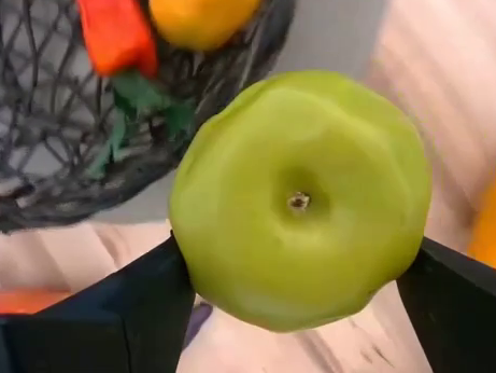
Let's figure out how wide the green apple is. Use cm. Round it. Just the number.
7

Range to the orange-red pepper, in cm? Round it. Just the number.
18

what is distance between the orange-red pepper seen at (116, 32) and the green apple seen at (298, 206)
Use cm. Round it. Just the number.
15

